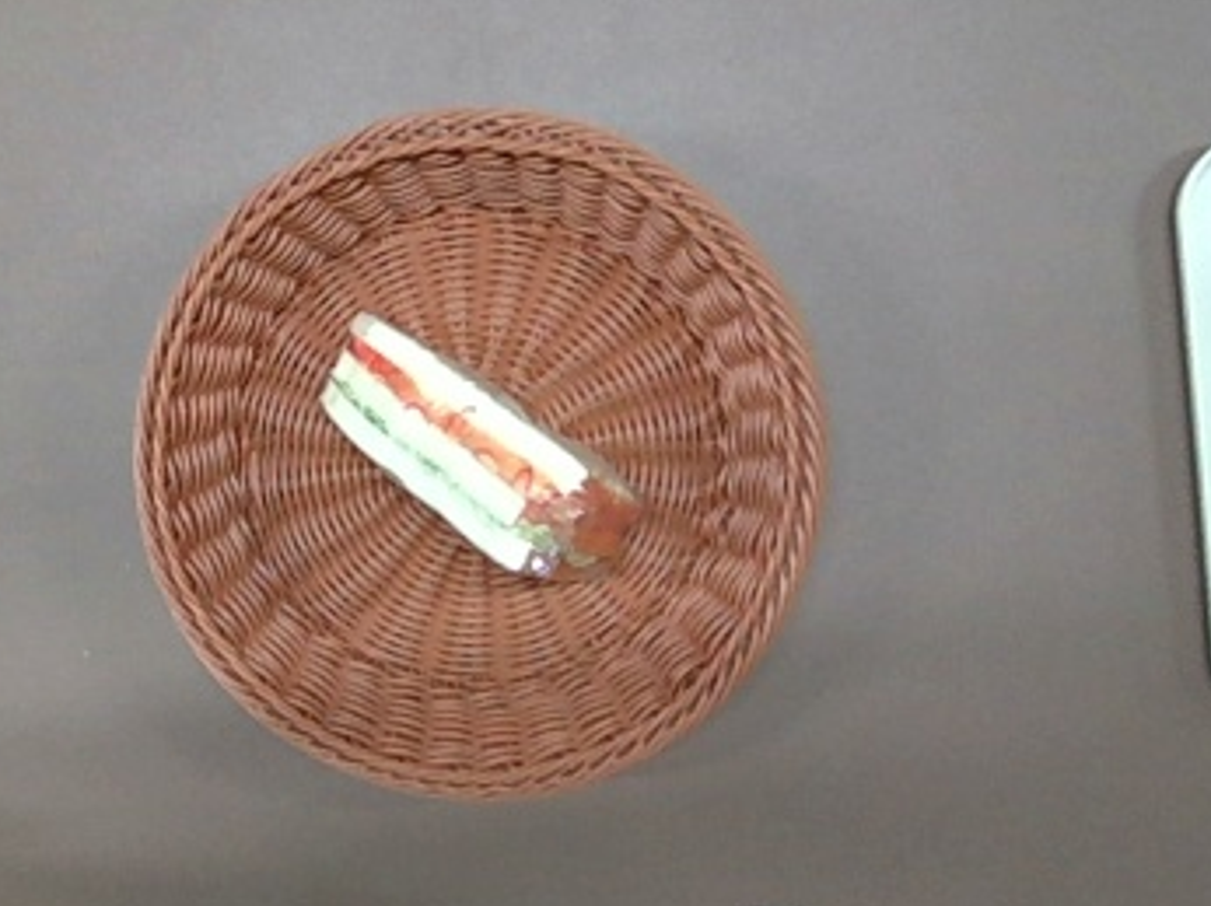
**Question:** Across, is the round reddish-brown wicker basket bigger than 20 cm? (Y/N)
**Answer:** Y

